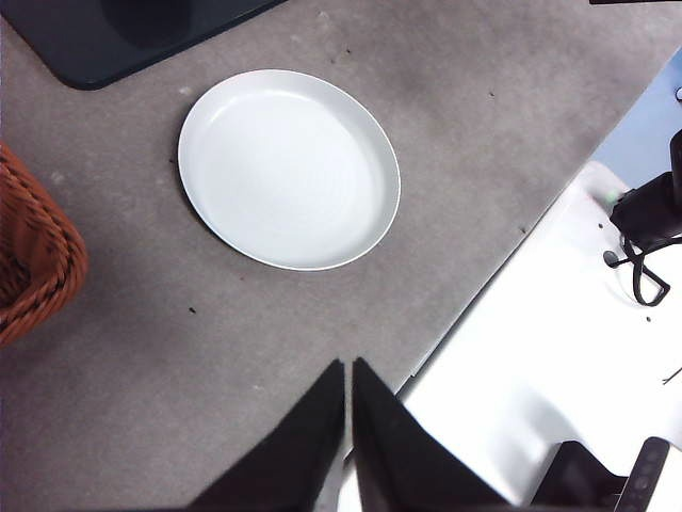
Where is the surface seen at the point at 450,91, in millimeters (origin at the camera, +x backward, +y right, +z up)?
(-520, 108, 177)

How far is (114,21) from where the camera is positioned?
406 millimetres

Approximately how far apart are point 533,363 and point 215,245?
0.292m

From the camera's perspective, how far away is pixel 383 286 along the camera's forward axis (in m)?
0.411

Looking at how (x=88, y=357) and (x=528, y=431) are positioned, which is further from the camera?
(x=528, y=431)

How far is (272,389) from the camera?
0.352 metres

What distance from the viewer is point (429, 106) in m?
0.503

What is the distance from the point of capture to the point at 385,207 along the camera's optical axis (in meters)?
0.426

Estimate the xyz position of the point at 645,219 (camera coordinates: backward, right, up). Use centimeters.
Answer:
(-50.3, 30.6, 3.9)

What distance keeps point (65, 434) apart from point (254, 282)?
0.155 metres

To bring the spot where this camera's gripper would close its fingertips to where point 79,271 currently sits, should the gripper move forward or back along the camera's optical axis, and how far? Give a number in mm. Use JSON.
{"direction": "forward", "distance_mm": 157}

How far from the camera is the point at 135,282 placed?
0.346 meters

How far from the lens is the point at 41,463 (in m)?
0.292

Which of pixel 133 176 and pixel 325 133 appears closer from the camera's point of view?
pixel 133 176

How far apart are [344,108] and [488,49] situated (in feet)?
0.748

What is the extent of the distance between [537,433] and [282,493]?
39.7 cm

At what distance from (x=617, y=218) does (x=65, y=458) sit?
0.548 metres

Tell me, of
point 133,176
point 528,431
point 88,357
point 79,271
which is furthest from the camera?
point 528,431

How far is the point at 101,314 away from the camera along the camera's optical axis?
1.088 feet

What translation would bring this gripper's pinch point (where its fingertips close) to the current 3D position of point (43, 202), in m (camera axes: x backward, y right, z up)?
(-0.160, -0.179, 0.061)

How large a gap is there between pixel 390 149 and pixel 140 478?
1.056 ft

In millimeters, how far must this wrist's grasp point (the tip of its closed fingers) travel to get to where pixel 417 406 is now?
281

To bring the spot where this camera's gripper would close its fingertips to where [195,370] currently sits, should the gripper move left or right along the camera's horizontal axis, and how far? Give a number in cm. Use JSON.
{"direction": "left", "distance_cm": 10.8}

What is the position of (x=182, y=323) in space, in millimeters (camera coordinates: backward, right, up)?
(-347, -119, -48)

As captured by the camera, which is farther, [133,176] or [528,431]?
[528,431]

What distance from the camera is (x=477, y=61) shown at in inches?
21.68

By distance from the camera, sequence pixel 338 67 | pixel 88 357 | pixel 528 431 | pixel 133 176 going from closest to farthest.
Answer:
1. pixel 88 357
2. pixel 133 176
3. pixel 528 431
4. pixel 338 67
